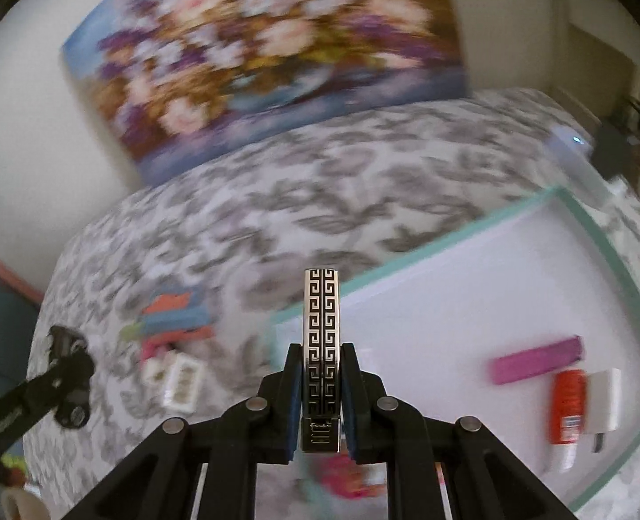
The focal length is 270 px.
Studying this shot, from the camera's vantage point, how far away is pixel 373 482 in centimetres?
11.1

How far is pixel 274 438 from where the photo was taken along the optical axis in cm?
6.4

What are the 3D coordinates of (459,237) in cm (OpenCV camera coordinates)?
(10.5, -1.9, 18.8)

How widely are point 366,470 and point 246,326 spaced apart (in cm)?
15.8

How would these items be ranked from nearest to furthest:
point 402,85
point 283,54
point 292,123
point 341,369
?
1. point 341,369
2. point 283,54
3. point 402,85
4. point 292,123

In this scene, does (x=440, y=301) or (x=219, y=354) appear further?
(x=219, y=354)

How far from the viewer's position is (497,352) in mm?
155

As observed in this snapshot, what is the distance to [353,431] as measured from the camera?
0.224 ft

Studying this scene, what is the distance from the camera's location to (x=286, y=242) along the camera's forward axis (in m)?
0.27

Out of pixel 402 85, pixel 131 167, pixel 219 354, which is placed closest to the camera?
pixel 219 354

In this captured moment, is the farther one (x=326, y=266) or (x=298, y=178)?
(x=298, y=178)

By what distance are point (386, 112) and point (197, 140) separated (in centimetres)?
30.2

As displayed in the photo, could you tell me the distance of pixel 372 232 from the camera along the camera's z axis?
9.59 inches

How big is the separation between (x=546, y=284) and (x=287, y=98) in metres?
0.39

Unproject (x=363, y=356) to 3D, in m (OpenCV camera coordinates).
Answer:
(0.032, 0.069, 0.186)

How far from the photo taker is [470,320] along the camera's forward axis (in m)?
0.17

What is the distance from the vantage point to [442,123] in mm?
301

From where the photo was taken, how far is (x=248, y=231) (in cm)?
29.3

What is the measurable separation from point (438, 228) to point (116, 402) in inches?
15.88

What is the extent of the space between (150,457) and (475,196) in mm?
291

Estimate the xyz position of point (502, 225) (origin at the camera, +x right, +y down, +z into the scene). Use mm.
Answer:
(155, -32, 194)

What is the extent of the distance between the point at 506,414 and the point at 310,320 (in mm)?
153

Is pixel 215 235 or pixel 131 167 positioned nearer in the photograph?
pixel 215 235
